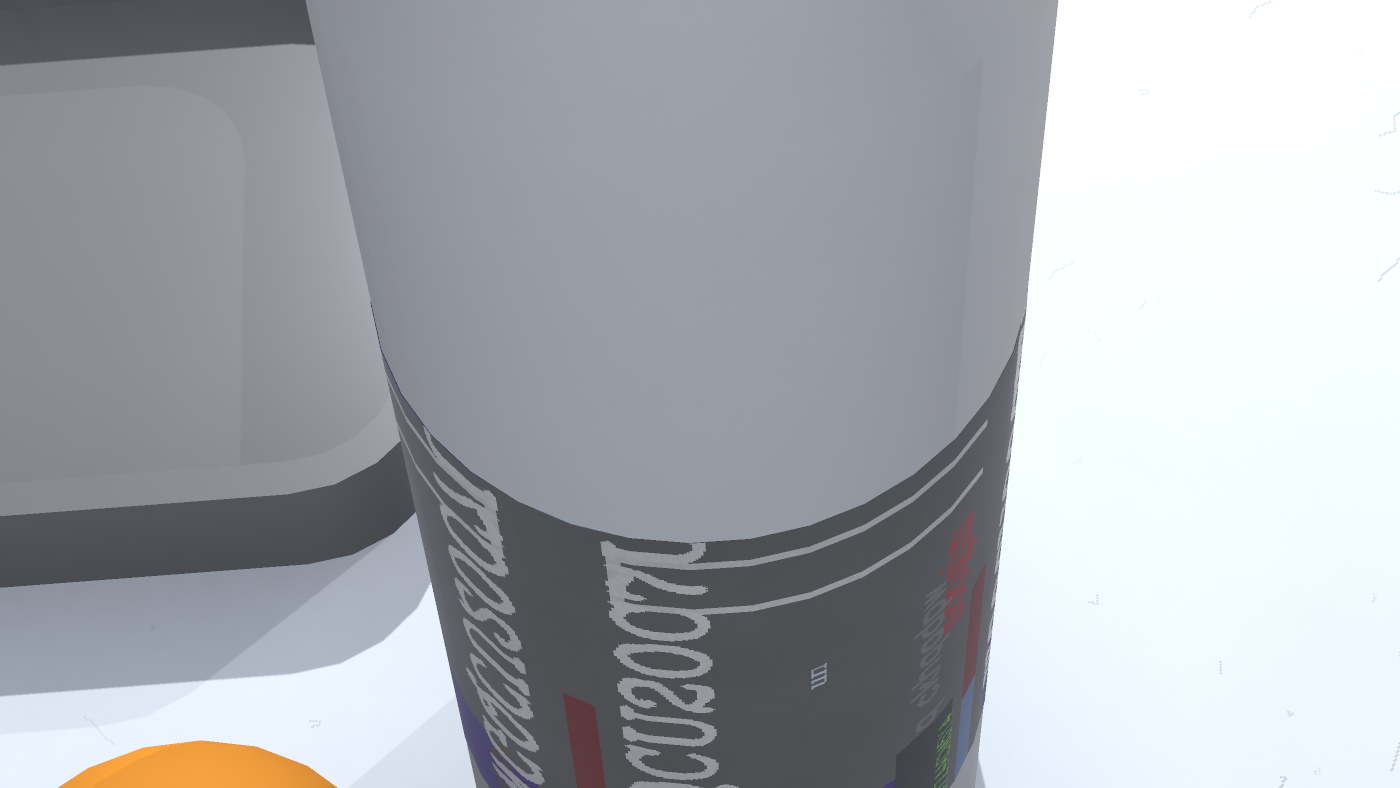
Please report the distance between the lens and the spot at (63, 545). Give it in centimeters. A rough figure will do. 55 cm.
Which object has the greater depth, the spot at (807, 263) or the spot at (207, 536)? The spot at (207, 536).
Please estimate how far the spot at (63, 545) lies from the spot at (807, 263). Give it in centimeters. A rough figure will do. 25 cm.
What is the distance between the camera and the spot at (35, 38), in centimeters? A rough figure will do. 62 cm.
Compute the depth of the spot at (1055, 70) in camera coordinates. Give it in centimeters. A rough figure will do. 62 cm.
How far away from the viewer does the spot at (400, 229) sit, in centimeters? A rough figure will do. 35 cm.
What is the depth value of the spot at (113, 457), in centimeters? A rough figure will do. 57 cm.
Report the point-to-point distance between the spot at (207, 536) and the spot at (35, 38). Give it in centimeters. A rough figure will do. 13 cm.
